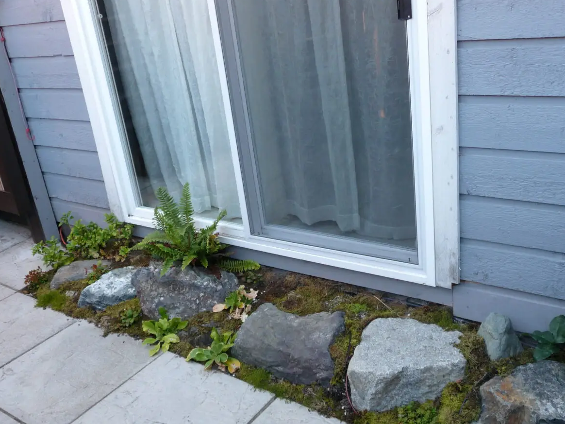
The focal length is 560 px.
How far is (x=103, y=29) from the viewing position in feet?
11.4

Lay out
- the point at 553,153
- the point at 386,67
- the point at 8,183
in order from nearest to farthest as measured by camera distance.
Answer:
the point at 553,153 → the point at 386,67 → the point at 8,183

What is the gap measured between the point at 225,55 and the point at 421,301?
1.60 metres

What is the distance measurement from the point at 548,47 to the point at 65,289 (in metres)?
3.07

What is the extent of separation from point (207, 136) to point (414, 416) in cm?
195

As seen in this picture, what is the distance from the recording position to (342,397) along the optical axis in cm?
244

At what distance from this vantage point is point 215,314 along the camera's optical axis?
3102 millimetres

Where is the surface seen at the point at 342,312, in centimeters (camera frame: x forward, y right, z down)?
(280, 30, 50)

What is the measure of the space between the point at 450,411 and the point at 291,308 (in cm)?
103

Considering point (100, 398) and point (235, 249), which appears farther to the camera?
point (235, 249)

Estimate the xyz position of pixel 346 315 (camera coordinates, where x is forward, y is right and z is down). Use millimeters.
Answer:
(2786, 317, 513)

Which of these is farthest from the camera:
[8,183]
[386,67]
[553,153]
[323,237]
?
[8,183]

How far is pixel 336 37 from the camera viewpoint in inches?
104

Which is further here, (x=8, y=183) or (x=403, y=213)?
(x=8, y=183)

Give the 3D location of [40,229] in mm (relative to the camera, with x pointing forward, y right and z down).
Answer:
(4378, -1865, 139)

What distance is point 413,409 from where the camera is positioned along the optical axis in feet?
7.53

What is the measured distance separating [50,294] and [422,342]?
7.90 ft

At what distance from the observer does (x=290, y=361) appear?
102 inches

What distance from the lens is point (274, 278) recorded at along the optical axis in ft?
10.7

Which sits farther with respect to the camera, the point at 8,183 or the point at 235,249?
the point at 8,183

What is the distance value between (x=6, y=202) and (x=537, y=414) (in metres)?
3.95

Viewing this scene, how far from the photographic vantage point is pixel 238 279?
3.32 m

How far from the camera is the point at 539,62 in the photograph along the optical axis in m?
2.04
